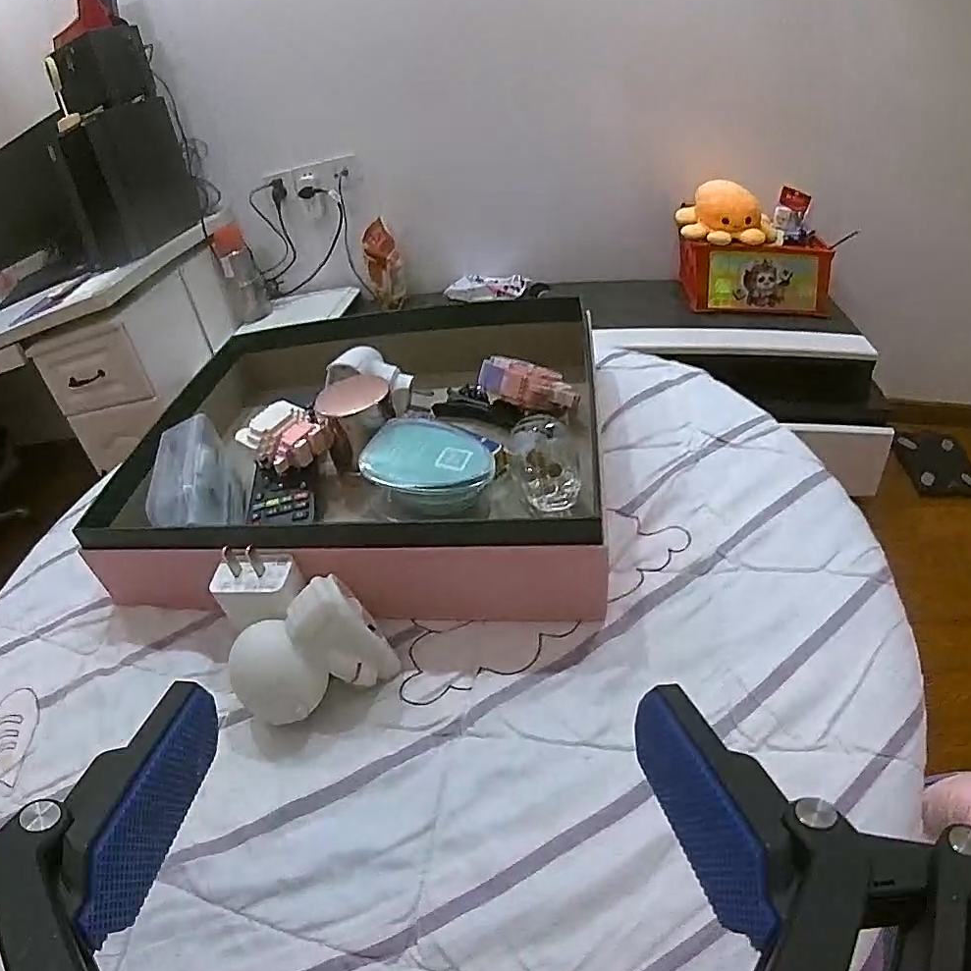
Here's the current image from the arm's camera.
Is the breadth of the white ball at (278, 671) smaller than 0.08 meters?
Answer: yes
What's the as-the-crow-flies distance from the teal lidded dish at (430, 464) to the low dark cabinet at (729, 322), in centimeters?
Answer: around 106.4 centimeters
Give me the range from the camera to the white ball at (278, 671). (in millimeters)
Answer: around 235 millimeters
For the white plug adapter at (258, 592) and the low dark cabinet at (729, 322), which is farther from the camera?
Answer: the low dark cabinet
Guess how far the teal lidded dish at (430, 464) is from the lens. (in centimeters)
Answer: around 31.0 centimeters
